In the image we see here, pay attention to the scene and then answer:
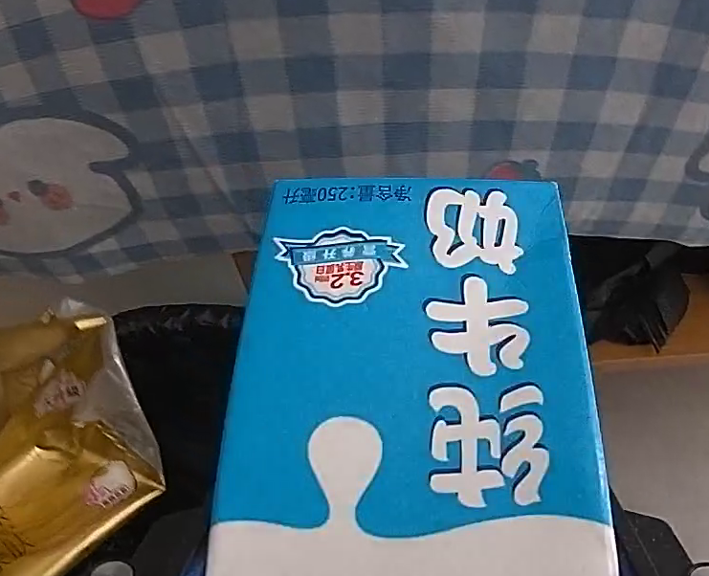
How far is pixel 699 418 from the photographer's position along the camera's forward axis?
19.38 inches

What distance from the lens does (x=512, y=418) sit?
3.59 inches

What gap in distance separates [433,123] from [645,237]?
12.1cm

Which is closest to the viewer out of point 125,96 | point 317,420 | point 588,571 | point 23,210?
point 588,571

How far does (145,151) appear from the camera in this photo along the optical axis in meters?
0.204

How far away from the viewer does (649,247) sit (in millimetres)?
338

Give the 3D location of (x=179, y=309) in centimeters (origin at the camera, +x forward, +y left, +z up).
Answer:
(29.4, 9.0, -1.0)

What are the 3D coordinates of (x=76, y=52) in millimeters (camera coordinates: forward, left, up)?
(164, 91, 76)

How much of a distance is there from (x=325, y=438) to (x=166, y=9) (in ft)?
0.436

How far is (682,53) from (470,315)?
12.6cm

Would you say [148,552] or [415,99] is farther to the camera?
[415,99]

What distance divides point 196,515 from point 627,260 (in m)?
0.325

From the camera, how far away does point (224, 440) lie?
0.308 ft

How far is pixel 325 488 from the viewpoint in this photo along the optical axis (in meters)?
0.087

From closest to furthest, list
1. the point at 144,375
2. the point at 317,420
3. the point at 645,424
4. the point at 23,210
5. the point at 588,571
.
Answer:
the point at 588,571, the point at 317,420, the point at 23,210, the point at 144,375, the point at 645,424

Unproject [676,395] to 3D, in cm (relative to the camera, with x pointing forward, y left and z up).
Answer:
(50.6, -31.2, -10.3)

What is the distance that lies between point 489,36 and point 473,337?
10.4cm

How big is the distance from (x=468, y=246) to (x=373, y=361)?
3.1 centimetres

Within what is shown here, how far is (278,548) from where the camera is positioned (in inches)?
3.24

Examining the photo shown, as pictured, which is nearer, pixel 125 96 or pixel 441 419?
pixel 441 419

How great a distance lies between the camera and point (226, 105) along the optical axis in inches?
7.33

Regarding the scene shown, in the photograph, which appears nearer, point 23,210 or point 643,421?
point 23,210

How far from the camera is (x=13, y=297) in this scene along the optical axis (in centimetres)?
34.5
